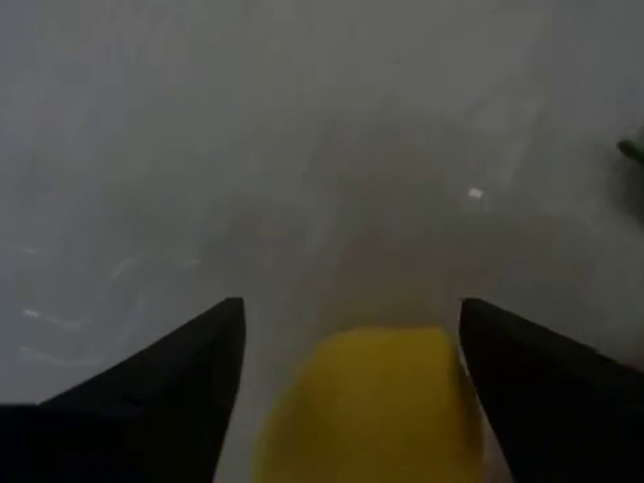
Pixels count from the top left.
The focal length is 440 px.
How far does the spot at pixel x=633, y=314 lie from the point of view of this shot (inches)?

5

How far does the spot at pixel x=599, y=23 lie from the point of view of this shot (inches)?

5

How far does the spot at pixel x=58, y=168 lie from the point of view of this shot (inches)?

6

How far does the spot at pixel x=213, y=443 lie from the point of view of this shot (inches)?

3

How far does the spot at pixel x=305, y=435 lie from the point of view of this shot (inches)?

4

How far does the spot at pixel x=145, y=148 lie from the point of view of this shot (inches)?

5

